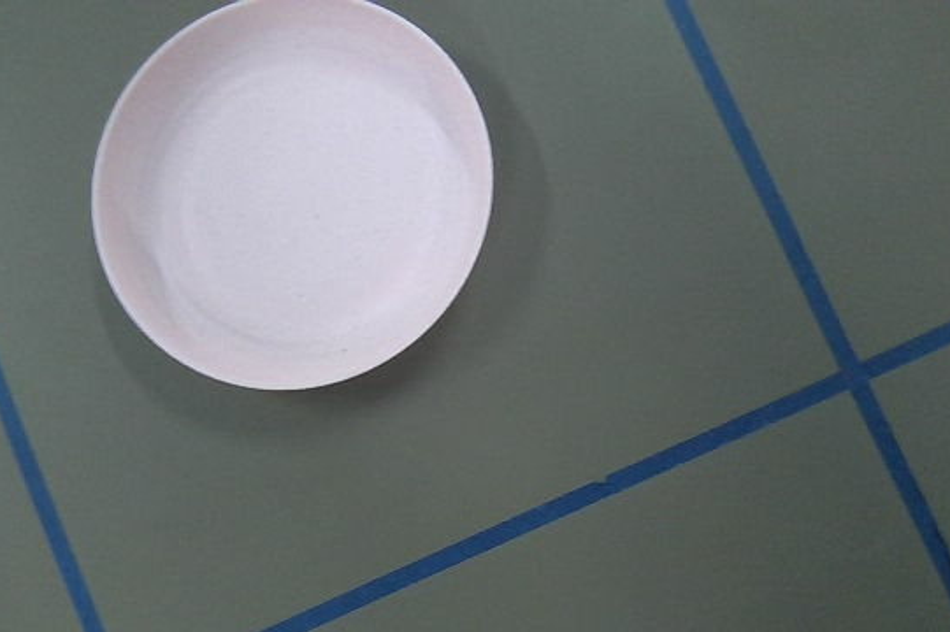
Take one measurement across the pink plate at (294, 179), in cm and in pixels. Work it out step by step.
Actual size ~ 20.1 cm
Edge pixels: (93, 194), (490, 194)
Apparent size = 490 - 93 = 397 px
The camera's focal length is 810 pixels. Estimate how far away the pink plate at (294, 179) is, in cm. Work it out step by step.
Distance from the camera = focal length * actual size / apparent size = 810 * 20.1 / 397 = 41.0 cm
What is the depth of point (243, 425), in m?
0.422
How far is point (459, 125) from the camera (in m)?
0.413
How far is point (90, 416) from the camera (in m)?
0.427
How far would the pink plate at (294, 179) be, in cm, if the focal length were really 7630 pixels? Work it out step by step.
Distance from the camera = focal length * actual size / apparent size = 7630 * 20.1 / 397 = 386.3 cm
